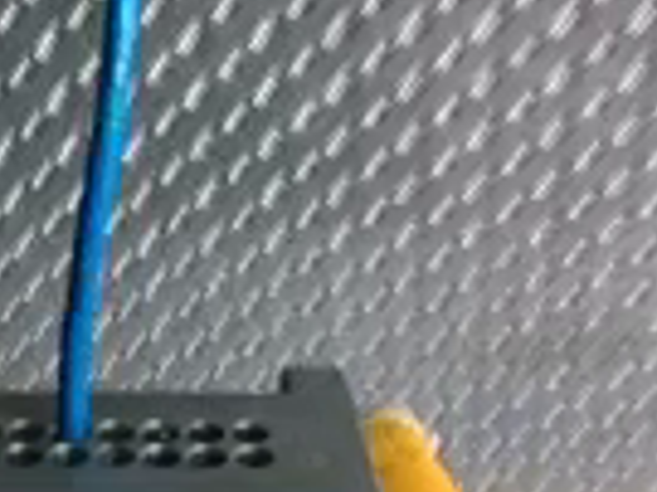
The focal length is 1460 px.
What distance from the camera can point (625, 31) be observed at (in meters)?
0.409

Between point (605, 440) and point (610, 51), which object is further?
point (605, 440)

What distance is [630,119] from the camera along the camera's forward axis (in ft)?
1.414

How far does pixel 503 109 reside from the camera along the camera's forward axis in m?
0.426

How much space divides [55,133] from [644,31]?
16.5cm

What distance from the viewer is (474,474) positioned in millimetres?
549

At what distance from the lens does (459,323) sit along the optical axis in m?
0.490

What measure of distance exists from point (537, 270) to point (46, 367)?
0.167m

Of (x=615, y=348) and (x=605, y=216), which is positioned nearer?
(x=605, y=216)

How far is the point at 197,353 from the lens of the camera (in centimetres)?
49.7

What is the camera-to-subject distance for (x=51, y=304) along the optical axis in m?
0.477

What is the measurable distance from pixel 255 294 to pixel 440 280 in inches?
2.30

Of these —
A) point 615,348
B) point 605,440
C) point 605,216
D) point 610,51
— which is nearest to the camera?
point 610,51

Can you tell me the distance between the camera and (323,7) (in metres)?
0.398

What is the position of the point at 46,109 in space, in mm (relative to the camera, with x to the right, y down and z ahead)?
(-81, -40, 418)

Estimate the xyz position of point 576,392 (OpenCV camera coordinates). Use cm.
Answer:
(8.3, 4.9, 51.7)

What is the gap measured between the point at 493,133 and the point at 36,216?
0.459ft
